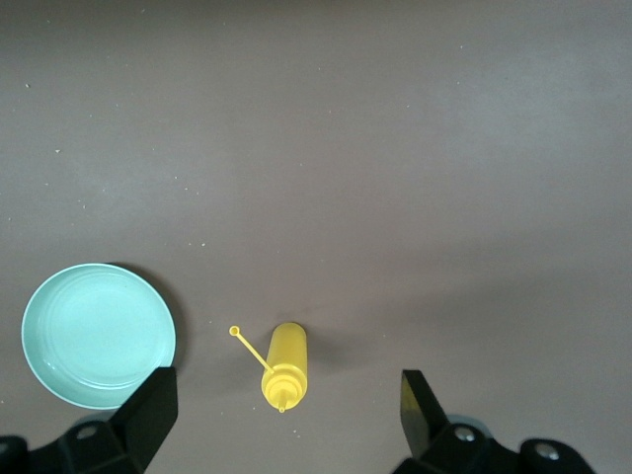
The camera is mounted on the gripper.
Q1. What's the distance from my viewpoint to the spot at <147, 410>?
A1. 4.8 inches.

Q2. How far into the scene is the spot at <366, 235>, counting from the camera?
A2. 20.4 inches.

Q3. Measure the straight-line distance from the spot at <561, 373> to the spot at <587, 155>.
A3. 12.3 inches.

